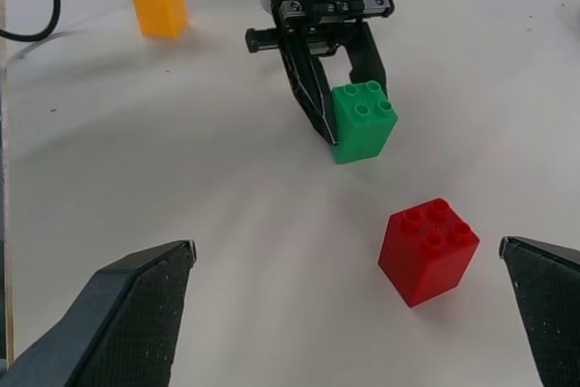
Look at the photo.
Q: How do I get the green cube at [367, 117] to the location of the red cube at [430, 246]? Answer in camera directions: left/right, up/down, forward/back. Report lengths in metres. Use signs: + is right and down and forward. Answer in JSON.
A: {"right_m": 0.022, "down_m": 0.072, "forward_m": -0.069}
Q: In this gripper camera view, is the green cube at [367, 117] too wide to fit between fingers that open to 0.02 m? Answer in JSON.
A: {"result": true}
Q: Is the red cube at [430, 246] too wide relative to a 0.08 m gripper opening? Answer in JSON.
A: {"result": false}
